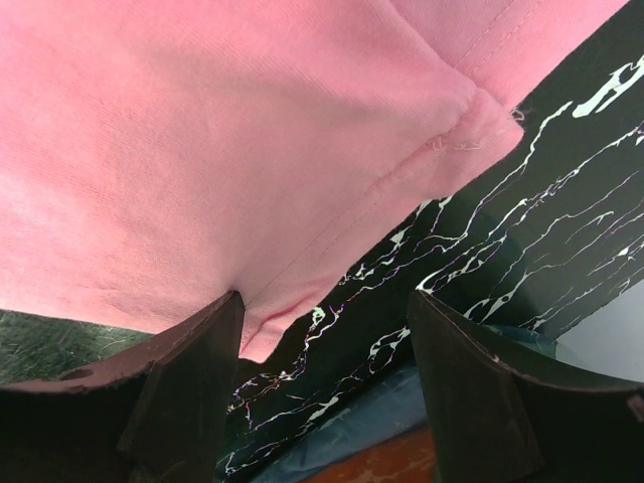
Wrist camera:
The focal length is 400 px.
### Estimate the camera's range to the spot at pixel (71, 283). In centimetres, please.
12.3 centimetres

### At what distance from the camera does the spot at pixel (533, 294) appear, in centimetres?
23.8 centimetres

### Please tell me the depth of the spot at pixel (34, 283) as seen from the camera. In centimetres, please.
11.8 centimetres

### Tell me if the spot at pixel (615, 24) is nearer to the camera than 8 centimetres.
no

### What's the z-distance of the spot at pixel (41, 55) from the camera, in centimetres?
8.1 centimetres

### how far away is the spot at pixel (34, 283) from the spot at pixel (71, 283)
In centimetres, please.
1.0 centimetres

